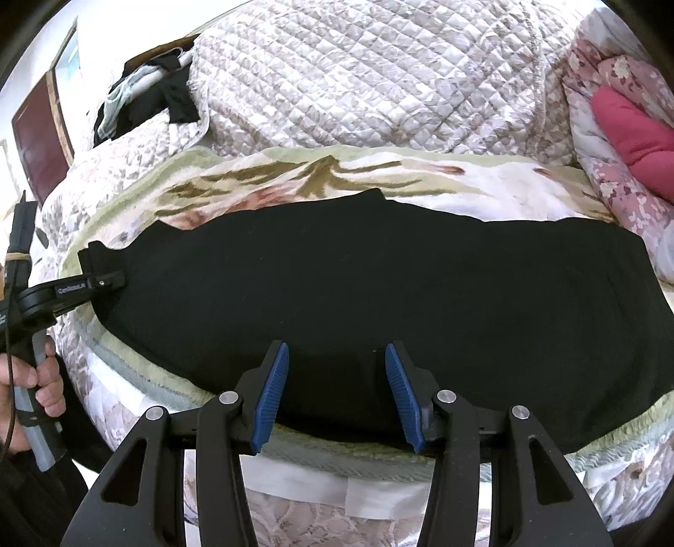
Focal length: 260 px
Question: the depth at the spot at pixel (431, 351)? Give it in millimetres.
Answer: Estimated at 129 mm.

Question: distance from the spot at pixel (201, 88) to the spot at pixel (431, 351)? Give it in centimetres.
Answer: They're about 71.7 cm apart.

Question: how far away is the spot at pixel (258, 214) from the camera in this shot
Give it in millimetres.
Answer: Roughly 265 mm.

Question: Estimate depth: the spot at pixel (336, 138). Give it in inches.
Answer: Maybe 18.8 in.

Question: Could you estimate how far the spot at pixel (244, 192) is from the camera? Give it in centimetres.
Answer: I'd say 38.8 cm.

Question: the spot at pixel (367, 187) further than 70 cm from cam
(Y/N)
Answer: N

